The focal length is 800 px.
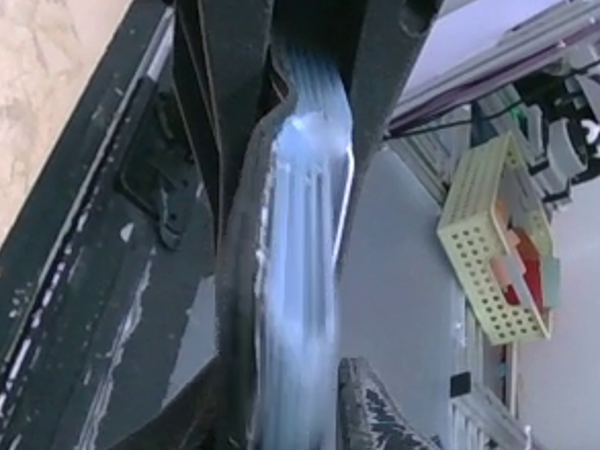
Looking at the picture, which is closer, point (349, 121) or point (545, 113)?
point (349, 121)

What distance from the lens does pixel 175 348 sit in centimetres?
59.0

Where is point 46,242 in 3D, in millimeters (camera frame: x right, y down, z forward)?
(-170, 12, 540)

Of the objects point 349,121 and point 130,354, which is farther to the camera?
point 130,354

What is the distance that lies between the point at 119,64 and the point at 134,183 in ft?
0.375

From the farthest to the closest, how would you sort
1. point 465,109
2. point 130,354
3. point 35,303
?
point 465,109, point 130,354, point 35,303

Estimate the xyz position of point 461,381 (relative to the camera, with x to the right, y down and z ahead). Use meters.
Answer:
(0.191, 0.185, 0.931)

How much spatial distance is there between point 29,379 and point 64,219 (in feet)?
0.398

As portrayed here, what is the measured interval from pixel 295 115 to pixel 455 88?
82.4 centimetres

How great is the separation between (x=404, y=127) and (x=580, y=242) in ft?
8.597

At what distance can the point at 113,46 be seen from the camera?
0.672 meters

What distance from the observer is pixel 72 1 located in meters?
0.648

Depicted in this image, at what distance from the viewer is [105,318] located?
0.550 meters

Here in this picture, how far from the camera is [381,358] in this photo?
0.827m

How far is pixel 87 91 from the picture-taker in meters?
0.627

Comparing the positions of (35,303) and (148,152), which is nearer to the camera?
(35,303)

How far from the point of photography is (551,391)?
298.6 cm

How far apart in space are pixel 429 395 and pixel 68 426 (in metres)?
0.484

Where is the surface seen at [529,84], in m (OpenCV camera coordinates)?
(0.452, -0.276, 1.557)

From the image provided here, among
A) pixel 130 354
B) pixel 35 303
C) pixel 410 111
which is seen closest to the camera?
pixel 35 303

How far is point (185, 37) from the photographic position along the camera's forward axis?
0.206 metres

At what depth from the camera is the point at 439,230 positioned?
3.416ft

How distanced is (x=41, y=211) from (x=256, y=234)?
46.8 centimetres
